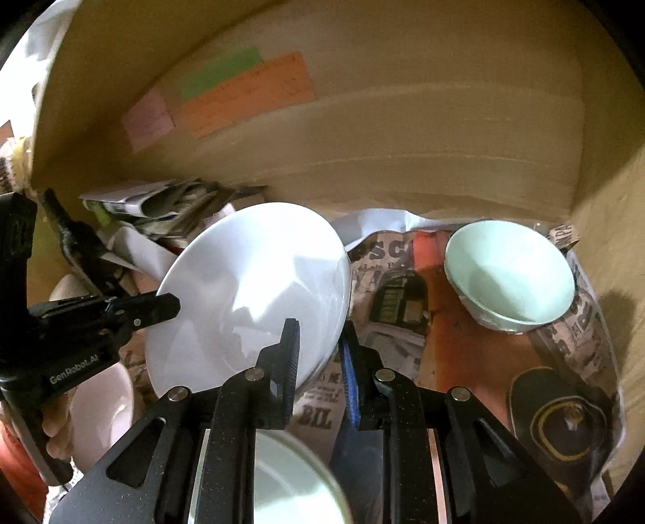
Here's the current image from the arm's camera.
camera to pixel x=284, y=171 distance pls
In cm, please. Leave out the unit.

31.6

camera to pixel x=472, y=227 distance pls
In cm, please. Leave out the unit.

23.4

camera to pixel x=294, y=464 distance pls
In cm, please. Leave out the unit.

13.8

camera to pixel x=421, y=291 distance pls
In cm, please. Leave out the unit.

25.3

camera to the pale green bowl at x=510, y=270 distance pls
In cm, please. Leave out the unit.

21.9

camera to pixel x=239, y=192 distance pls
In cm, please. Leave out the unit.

31.9

